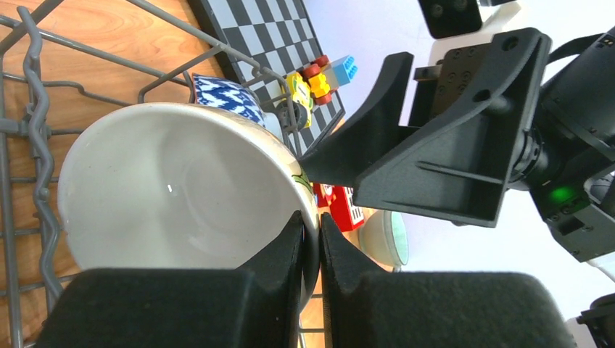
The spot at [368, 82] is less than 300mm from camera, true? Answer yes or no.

no

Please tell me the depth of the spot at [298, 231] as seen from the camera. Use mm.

111mm

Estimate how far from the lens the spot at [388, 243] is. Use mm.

556mm

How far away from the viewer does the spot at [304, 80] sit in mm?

495mm

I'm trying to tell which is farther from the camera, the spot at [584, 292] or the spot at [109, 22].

the spot at [584, 292]

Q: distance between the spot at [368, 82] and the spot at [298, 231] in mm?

648mm

